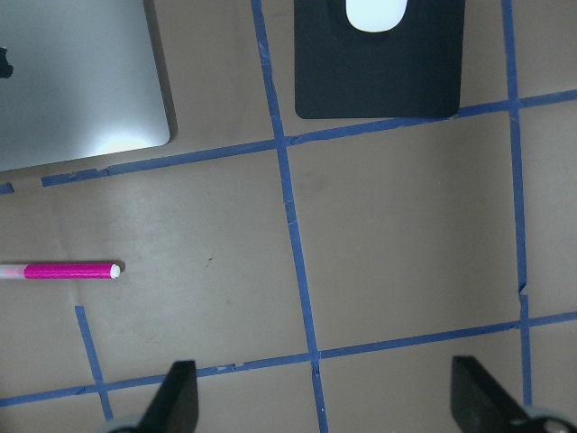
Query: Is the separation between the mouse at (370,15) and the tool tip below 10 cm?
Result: Nope.
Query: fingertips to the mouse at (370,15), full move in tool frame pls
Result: Right by 6.2 cm / up by 21.8 cm / forward by 25.7 cm.
